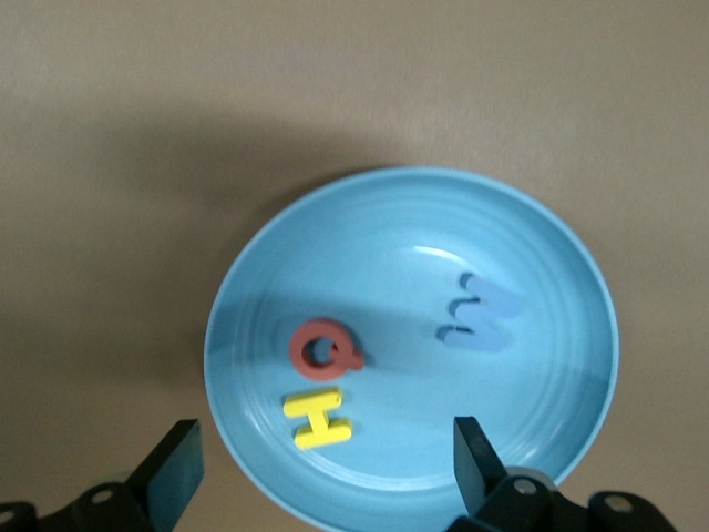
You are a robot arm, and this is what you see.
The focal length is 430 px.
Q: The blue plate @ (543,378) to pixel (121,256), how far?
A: 0.226 m
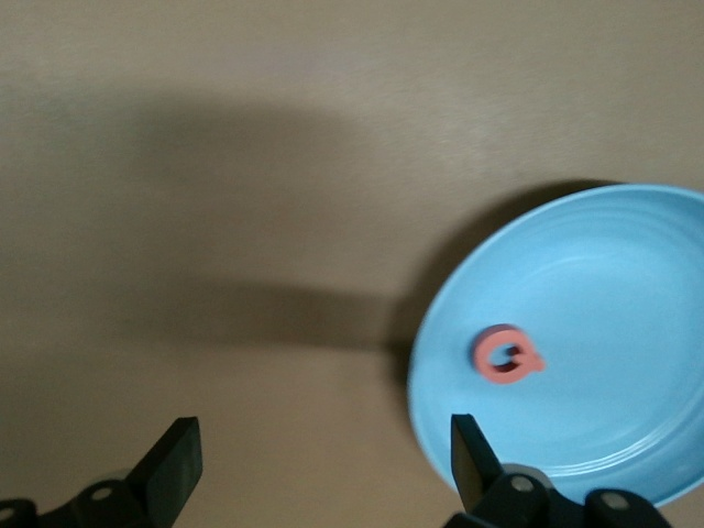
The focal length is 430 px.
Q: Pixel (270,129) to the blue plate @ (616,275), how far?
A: 0.193 m
